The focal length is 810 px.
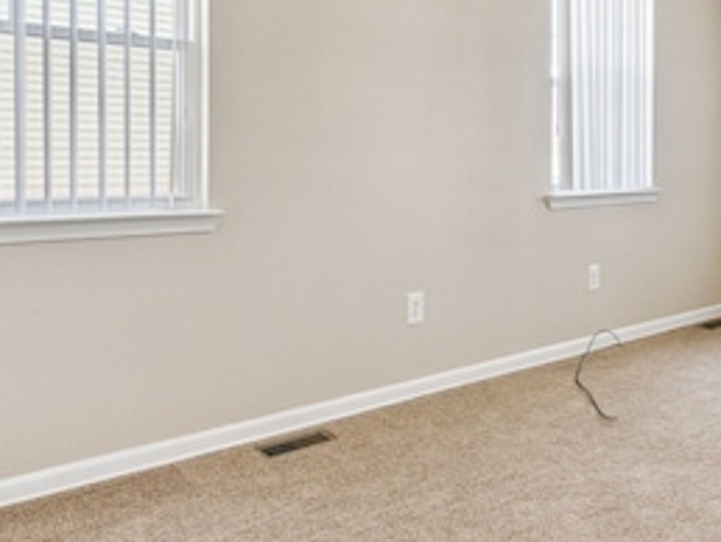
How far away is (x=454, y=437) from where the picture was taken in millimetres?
3061

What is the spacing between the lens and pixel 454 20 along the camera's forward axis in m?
3.49

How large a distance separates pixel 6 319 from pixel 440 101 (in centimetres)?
183

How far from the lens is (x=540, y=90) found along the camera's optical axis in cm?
381

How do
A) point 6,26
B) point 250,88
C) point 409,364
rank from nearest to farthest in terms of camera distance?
point 6,26, point 250,88, point 409,364

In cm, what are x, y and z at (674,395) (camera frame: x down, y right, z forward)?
(53, 136, 338)

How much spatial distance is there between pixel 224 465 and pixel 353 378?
0.65 m

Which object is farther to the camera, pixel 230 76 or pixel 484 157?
pixel 484 157

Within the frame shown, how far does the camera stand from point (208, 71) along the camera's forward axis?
289 cm

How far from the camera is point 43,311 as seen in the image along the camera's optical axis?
2.71 metres

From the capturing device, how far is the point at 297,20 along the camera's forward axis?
3.06 metres

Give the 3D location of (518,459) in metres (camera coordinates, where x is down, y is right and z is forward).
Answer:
(0.64, 0.56, 2.82)

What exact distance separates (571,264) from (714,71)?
1725 mm

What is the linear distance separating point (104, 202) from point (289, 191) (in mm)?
654

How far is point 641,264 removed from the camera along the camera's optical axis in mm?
4384

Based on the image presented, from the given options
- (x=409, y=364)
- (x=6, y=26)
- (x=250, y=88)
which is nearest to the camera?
(x=6, y=26)

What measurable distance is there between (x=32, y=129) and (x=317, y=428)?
145 centimetres

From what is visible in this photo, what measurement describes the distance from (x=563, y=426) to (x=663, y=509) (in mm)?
749

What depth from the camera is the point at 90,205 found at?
9.10 ft

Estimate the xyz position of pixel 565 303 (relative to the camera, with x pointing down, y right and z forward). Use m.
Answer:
(0.16, 1.06, 4.06)

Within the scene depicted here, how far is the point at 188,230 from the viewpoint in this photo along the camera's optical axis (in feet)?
9.59

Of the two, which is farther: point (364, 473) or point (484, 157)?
point (484, 157)

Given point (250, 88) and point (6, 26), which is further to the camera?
point (250, 88)
